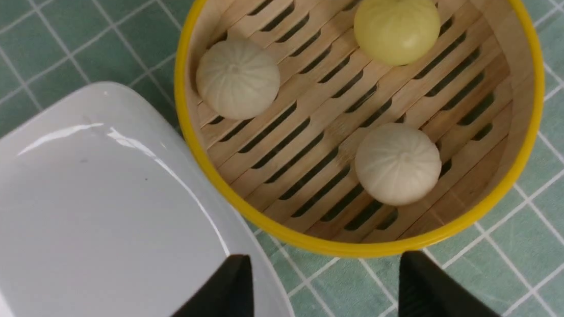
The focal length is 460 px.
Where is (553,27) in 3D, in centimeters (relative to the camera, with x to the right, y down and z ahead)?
(21.3, -10.3, 35.7)

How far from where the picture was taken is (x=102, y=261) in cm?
32.7

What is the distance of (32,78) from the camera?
1.224ft

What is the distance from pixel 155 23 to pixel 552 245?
0.343 meters

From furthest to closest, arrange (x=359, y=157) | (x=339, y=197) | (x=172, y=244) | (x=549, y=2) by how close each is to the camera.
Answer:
(x=549, y=2)
(x=172, y=244)
(x=339, y=197)
(x=359, y=157)

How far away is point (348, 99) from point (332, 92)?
1.2 cm

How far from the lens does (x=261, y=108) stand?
296mm

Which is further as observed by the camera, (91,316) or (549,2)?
(549,2)

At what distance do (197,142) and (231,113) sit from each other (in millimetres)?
30

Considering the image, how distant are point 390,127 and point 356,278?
11.2 centimetres

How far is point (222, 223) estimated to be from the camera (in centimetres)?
31.7

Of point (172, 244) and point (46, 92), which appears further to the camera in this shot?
point (46, 92)

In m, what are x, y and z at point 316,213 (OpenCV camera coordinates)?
(0.023, 0.036, 0.301)

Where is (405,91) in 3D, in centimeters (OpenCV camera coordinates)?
(8.5, -4.6, 31.6)

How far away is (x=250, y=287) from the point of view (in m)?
0.114

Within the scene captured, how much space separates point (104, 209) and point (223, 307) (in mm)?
271

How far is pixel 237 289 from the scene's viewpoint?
0.101m

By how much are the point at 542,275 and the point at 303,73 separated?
0.718 ft

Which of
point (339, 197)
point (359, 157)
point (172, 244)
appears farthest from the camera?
point (172, 244)

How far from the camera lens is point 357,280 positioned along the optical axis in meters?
0.321

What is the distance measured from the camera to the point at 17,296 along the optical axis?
0.327 meters

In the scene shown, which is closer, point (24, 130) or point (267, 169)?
point (267, 169)

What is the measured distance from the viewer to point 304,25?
332 millimetres
